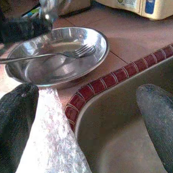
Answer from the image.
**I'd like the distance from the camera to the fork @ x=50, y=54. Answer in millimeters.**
245 millimeters.

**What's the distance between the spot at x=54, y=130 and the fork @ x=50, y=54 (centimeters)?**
14.2 centimeters.

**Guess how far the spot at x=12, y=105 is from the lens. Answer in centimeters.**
6.6 centimeters.

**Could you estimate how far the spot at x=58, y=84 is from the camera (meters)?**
0.187 meters.

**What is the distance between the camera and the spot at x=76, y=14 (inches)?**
16.1 inches.

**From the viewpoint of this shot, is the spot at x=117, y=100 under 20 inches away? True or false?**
True.

